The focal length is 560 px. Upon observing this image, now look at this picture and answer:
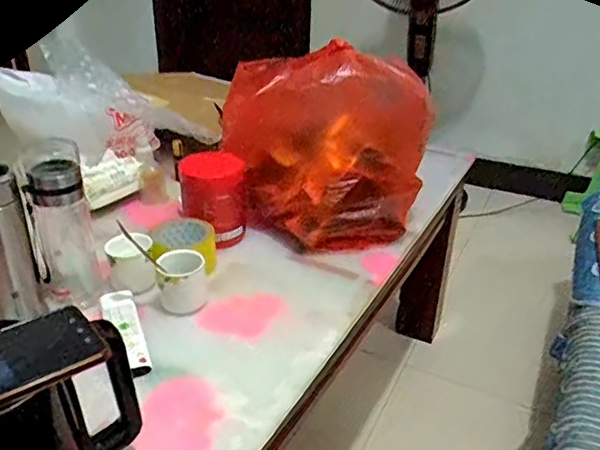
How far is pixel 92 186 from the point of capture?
0.965 metres

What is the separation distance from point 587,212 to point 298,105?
745 millimetres

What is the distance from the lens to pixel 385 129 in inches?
38.61

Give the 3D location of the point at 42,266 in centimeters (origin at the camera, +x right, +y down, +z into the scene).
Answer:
(-34.4, 5.5, 74.0)

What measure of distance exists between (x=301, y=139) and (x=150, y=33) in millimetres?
2042

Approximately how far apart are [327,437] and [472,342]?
0.450 m

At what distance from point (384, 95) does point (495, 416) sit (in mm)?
851

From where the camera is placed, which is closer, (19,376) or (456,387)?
(19,376)

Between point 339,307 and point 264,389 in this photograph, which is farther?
point 339,307

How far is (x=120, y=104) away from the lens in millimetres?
1051

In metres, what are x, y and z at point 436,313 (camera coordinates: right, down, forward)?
(0.346, 0.223, 1.408)

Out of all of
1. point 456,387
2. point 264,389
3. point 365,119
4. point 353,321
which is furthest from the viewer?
point 456,387

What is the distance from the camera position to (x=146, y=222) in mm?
987

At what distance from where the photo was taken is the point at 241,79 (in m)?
0.935

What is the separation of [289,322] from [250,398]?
0.162 meters

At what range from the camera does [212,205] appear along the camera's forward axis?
2.876ft

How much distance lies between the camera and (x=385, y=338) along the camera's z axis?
1.426 meters

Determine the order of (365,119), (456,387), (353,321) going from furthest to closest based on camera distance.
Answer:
(456,387) → (365,119) → (353,321)

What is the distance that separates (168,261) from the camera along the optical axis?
2.488 ft

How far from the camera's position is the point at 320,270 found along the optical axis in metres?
0.857

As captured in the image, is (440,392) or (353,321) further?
(440,392)

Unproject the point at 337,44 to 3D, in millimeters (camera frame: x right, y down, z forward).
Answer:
(63, -300, 922)

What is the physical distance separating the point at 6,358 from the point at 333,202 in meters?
0.563
